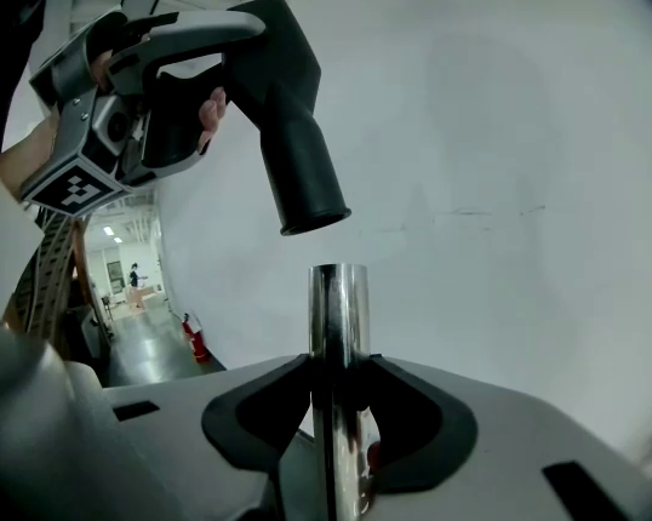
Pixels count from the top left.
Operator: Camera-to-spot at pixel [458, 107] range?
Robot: 7.4 in
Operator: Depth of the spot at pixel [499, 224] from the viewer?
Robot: 7.6 in
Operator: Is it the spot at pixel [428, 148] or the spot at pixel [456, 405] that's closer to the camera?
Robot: The spot at pixel [456, 405]
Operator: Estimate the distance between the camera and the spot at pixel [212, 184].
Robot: 28.0 in
